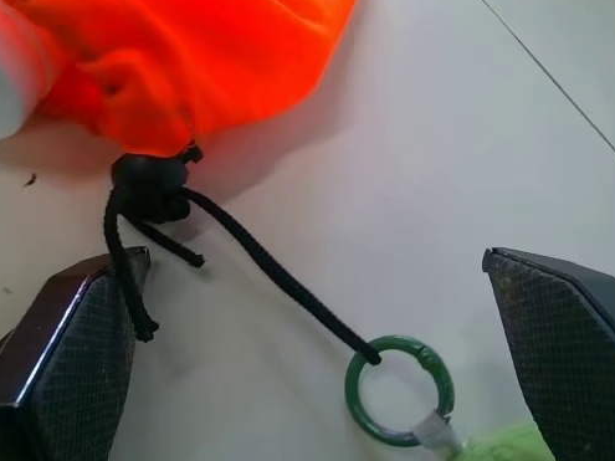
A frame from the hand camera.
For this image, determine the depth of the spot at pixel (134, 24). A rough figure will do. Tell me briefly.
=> Somewhere near 9 cm.
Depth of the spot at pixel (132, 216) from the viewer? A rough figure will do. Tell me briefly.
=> The spot at pixel (132, 216) sits about 10 cm away.
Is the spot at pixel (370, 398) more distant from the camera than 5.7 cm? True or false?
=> True.
